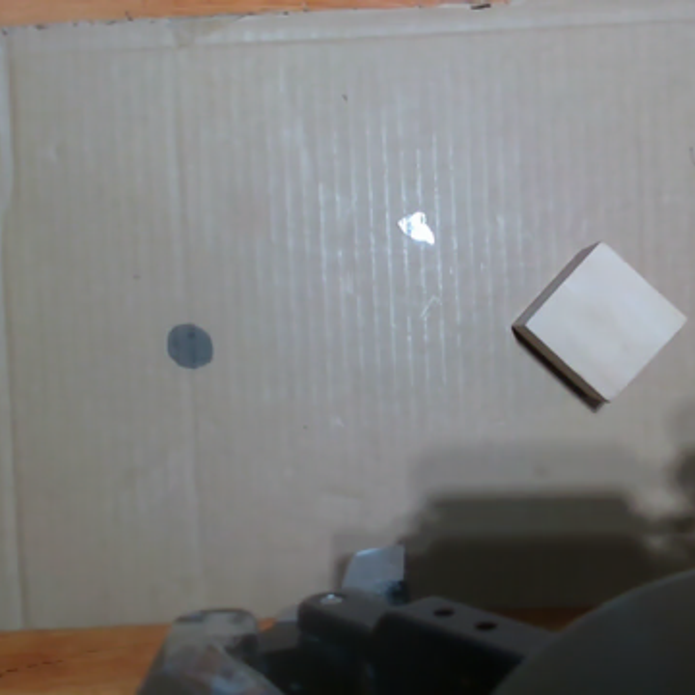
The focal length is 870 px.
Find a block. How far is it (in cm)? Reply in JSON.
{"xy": [599, 325], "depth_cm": 36.9}
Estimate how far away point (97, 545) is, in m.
0.423
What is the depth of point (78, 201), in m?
0.420
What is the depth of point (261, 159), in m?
0.419
